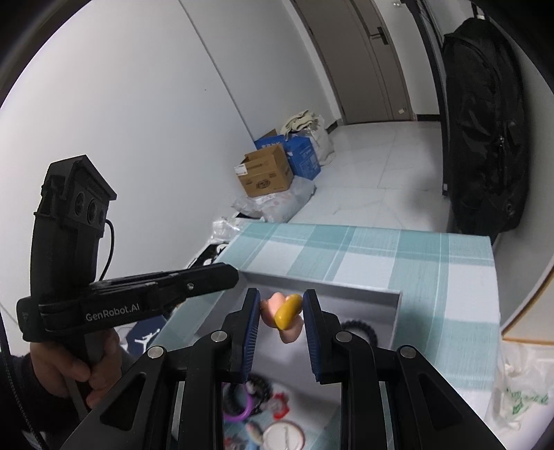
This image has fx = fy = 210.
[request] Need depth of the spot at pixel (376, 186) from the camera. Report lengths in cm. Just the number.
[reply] 108.7
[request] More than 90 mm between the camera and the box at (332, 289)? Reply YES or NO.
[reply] YES
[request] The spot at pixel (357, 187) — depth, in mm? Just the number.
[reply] 1148
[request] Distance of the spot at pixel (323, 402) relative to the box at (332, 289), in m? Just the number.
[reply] 0.110
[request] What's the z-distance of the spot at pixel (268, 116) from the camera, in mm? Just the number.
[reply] 1358
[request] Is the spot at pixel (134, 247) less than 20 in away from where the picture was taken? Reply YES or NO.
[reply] NO
